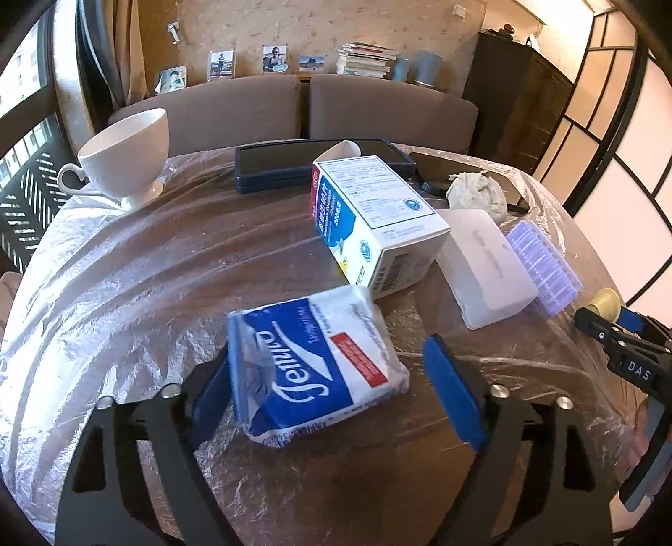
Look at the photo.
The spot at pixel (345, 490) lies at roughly 8 centimetres from the camera.
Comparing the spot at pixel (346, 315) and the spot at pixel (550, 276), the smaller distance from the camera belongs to the spot at pixel (346, 315).
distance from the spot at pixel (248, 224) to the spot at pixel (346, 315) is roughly 10 centimetres
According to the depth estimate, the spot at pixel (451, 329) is 13 centimetres from the camera.
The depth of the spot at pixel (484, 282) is 13 centimetres.
